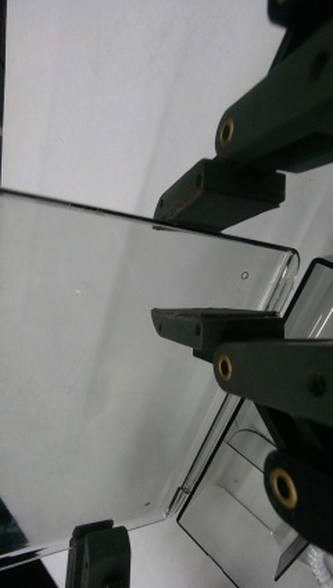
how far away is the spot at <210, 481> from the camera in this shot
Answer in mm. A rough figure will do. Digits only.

219

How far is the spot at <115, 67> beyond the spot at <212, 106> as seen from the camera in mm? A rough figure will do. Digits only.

37

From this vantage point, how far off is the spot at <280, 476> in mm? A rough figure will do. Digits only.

61

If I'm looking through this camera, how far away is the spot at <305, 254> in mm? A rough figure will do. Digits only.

156

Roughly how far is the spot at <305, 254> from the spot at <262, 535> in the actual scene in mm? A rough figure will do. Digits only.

187

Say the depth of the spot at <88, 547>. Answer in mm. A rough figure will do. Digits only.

150

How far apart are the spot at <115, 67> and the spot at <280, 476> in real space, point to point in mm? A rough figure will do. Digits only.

252

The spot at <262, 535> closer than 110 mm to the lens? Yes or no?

no

